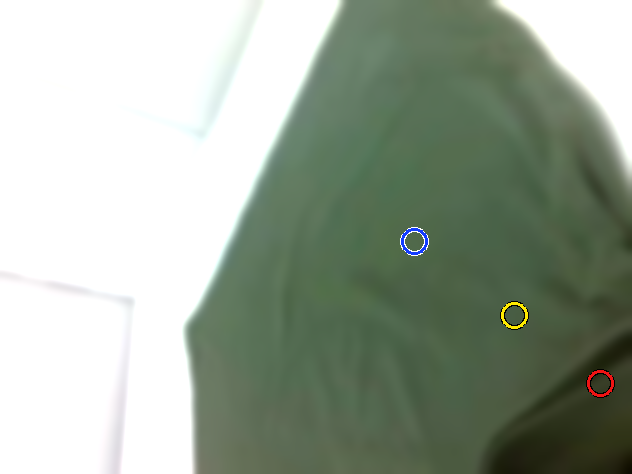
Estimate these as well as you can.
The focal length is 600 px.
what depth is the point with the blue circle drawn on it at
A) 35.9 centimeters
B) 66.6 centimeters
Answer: A) 35.9 centimeters
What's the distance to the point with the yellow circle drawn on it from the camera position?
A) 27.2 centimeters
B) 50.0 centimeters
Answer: A) 27.2 centimeters
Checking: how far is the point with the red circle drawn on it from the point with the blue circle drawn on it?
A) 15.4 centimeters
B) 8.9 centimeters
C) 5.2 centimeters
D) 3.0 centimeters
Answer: A) 15.4 centimeters
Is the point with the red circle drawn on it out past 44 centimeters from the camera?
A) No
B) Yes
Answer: A) No
